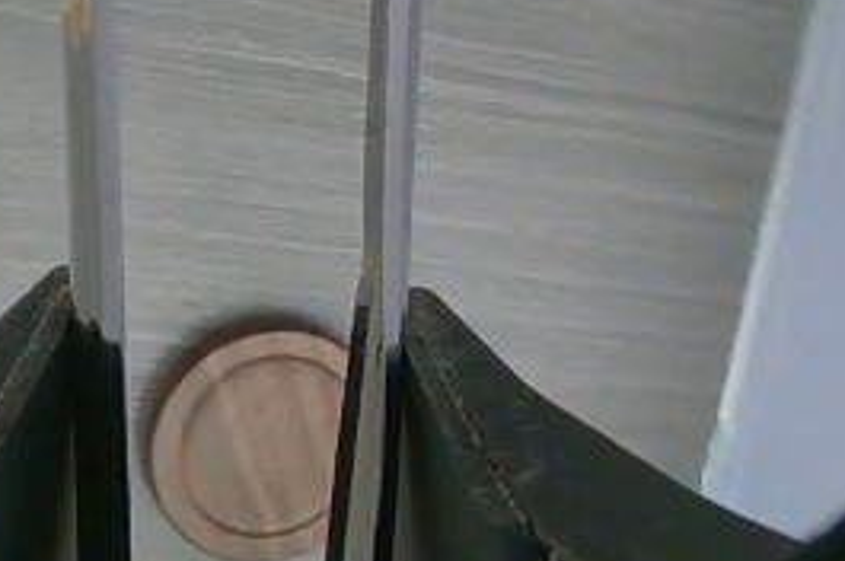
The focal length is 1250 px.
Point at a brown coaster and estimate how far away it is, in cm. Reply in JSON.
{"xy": [240, 454], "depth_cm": 44.7}
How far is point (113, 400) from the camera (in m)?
0.135
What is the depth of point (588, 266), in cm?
49.7
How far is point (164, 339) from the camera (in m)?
0.447
